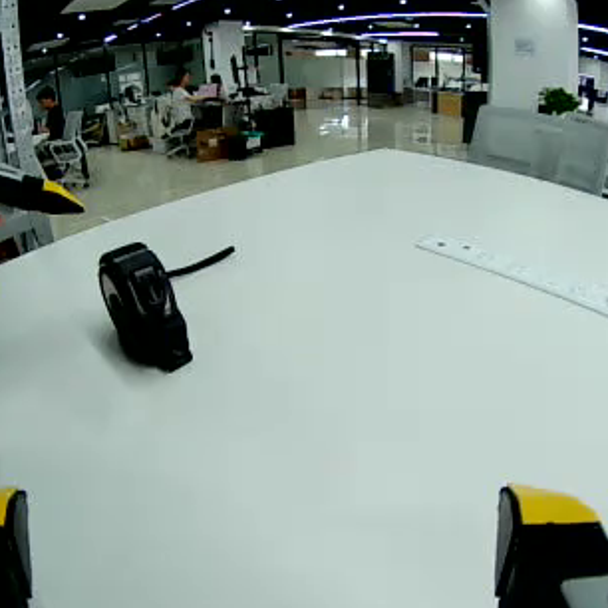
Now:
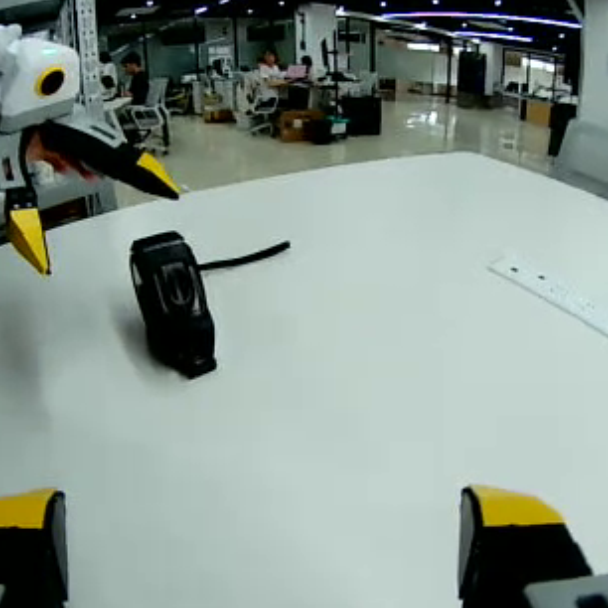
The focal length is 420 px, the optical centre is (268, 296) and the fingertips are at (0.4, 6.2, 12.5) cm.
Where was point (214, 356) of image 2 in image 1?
[189, 349]
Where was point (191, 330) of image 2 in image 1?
[166, 329]
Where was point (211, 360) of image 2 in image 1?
[187, 353]
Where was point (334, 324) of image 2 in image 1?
[290, 312]
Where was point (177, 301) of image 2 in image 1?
[153, 301]
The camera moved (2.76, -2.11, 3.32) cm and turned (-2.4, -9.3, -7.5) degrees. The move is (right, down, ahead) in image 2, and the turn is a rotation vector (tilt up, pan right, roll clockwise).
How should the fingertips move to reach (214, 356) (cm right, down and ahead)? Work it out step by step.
Same point in image 1: (189, 349)
Lens distortion: small
Without the rotation = (189, 349) rotated by (2.4, 9.3, 7.5) degrees = (253, 324)
Disparity in x = 253 - 214 = 39 px
Pixels from centre = 253 - 268 = -15 px
Depth = (focal length * move right - pixels from centre * move ahead) / disparity = (420 * 2.76 - (-15) * 3.32) / 39 = (1159.2 - (-49.8)) / 39 = 1209 / 39 = 31.0 cm
Right of the camera = (x - centre x) * depth / focal length = (214 - 268) * 31.0 / 420 = -4.0 cm
Down from the camera = (y - centre y) * depth / focal length = (356 - 296) * 31.0 / 420 = 4.4 cm
From the fingertips = (right, down, depth) - fingertips = (-4.0, 4.4, 31.0) - (0.4, 6.2, 12.5) = (-4.4, -1.8, 18.5) cm
If I closed now, would that point be between the fingertips? no
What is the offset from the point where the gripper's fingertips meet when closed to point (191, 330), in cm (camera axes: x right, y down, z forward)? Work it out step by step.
Same point in image 1: (166, 329)
Lens distortion: small
Without the rotation = (166, 329) rotated by (2.4, 9.3, 7.5) degrees = (234, 302)
Disparity in x = 234 - 191 = 43 px
Pixels from centre = 234 - 268 = -34 px
Depth = (focal length * move right - pixels from centre * move ahead) / disparity = (420 * 2.76 - (-34) * 3.32) / 43 = (1159.2 - (-112.88)) / 43 = 1272.08 / 43 = 29.6 cm
Right of the camera = (x - centre x) * depth / focal length = (191 - 268) * 29.6 / 420 = -5.4 cm
Down from the camera = (y - centre y) * depth / focal length = (330 - 296) * 29.6 / 420 = 2.4 cm
From the fingertips = (right, down, depth) - fingertips = (-5.4, 2.4, 29.6) - (0.4, 6.2, 12.5) = (-5.8, -3.8, 17.1) cm
If I closed now, would that point be between the fingertips? no
